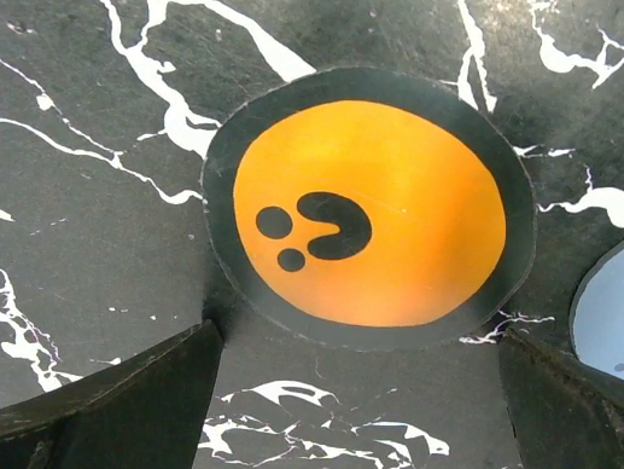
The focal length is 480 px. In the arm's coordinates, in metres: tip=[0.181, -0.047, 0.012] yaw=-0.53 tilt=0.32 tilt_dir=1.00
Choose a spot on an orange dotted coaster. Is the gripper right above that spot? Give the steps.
Orange dotted coaster: at (368, 208)
Spot straight below the gripper: (355, 335)
Gap right in the image: about 0.003 m
Gap up in the image: about 0.044 m
Image right, in the arm's axes = (cos(yaw), sin(yaw)) = (cos(-0.53), sin(-0.53)) = (0.863, -0.506)
Image up, in the arm's axes = (-sin(yaw), cos(yaw)) = (0.506, 0.863)
Move = gap right * image right + gap up * image up = 0.003 * (0.863, -0.506) + 0.044 * (0.506, 0.863) = (0.025, 0.036) m
Target = tip + move = (0.181, -0.047) + (0.025, 0.036) = (0.206, -0.011) m
Distance to move = sqrt(0.025^2 + 0.036^2) = 0.044 m
Lined up (within 0.02 m)? 0.044 >= 0.02, so no
